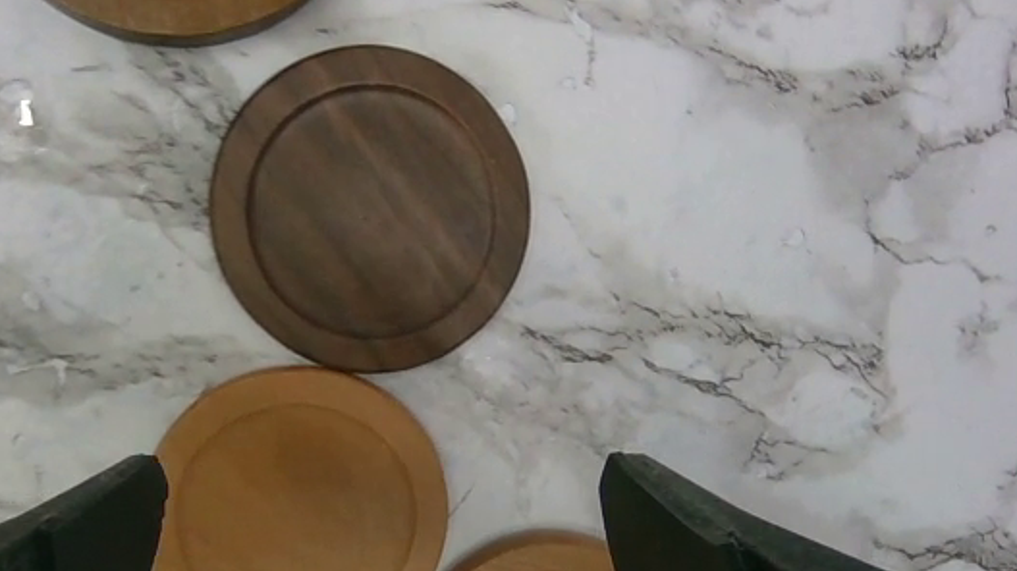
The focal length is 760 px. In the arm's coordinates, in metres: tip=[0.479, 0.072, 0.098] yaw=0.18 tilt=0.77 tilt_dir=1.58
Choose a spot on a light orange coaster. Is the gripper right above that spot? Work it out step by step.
Light orange coaster: at (307, 494)
Going straight down, the gripper lands at: (349, 407)
Offset right in the image ≈ -0.012 m
Offset up in the image ≈ -0.026 m
Image right, in the arm's axes = (cos(yaw), sin(yaw)) = (cos(0.18), sin(0.18)) = (0.984, 0.179)
Image up, in the arm's axes = (-sin(yaw), cos(yaw)) = (-0.179, 0.984)
Move = offset right × image right + offset up × image up = -0.012 × (0.984, 0.179) + (-0.026) × (-0.179, 0.984) = (-0.007, -0.028) m
New position = tip + move = (0.479, 0.072) + (-0.007, -0.028) = (0.472, 0.044) m
Length of the move = √((-0.007)² + (-0.028)²) = 0.029 m
Lined up (within 0.02 m)? 0.029 ≥ 0.02, so no
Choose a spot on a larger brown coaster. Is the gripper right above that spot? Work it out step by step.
Larger brown coaster: at (371, 188)
Going straight down, the gripper lands at: (349, 407)
Offset right in the image ≈ 0.007 m
Offset up in the image ≈ 0.062 m
Image right, in the arm's axes = (cos(yaw), sin(yaw)) = (cos(0.18), sin(0.18)) = (0.984, 0.179)
Image up, in the arm's axes = (-sin(yaw), cos(yaw)) = (-0.179, 0.984)
Move = offset right × image right + offset up × image up = 0.007 × (0.984, 0.179) + 0.062 × (-0.179, 0.984) = (-0.004, 0.062) m
New position = tip + move = (0.479, 0.072) + (-0.004, 0.062) = (0.475, 0.134) m
Length of the move = √((-0.004)² + 0.062²) = 0.062 m
Lined up (within 0.02 m)? 0.062 ≥ 0.02, so no
